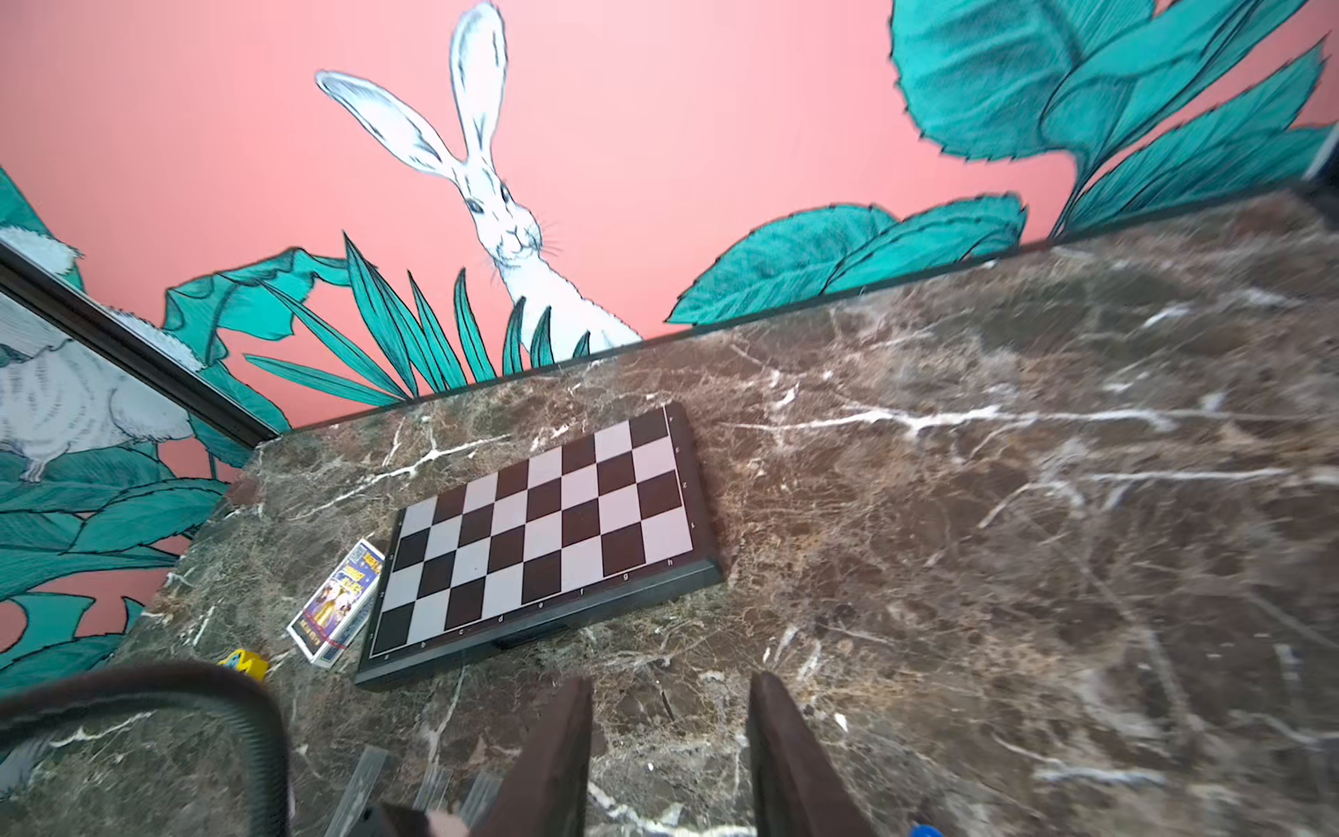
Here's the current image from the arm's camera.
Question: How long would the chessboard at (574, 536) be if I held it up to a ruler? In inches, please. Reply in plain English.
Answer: I make the chessboard at (574, 536) about 10.9 inches.

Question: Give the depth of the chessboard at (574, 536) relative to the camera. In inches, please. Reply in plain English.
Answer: Its depth is about 13.7 inches.

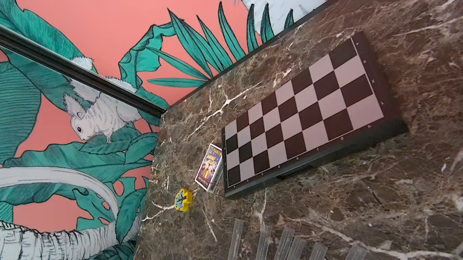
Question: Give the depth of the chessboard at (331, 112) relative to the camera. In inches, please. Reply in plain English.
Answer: Its depth is about 12.9 inches.

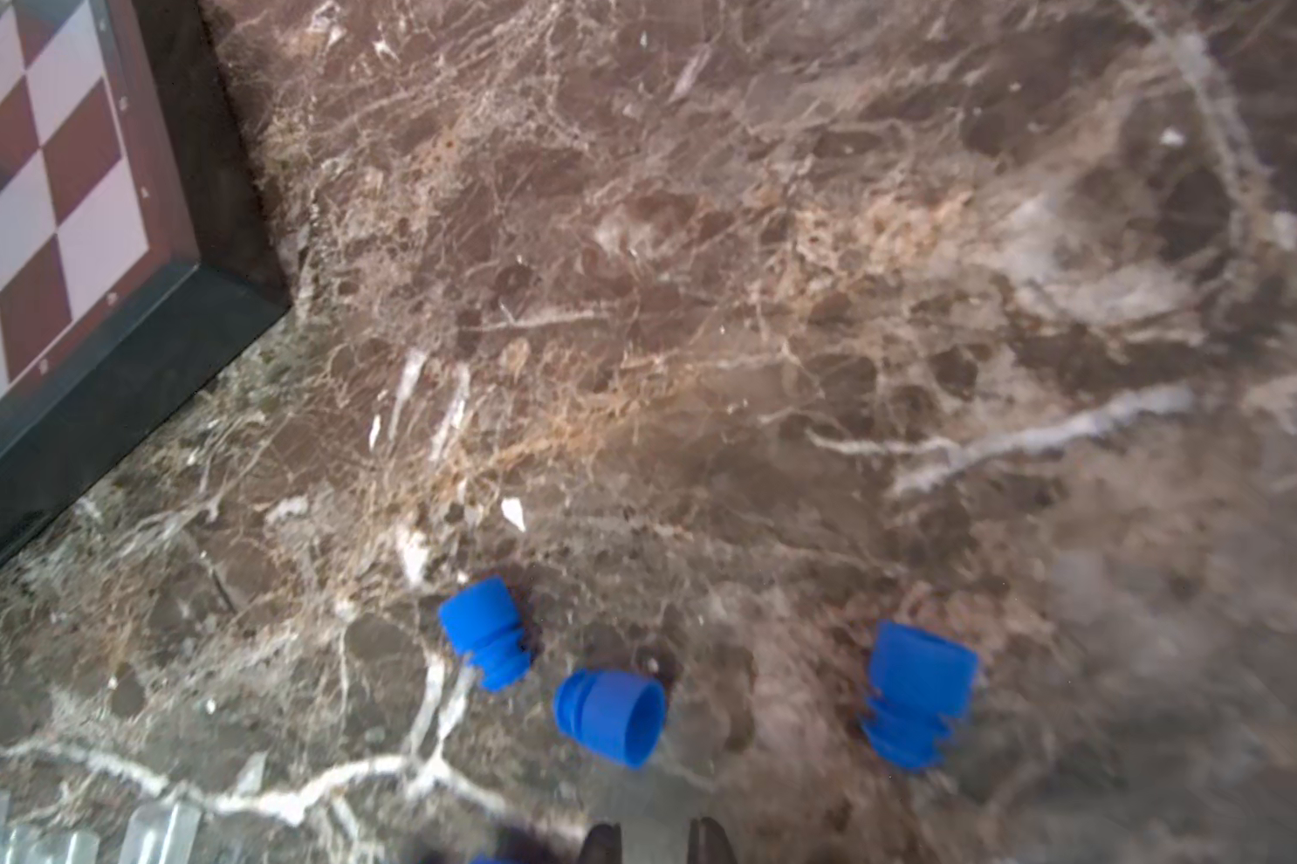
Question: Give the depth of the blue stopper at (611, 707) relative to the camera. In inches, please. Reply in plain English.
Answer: Its depth is about 4.4 inches.

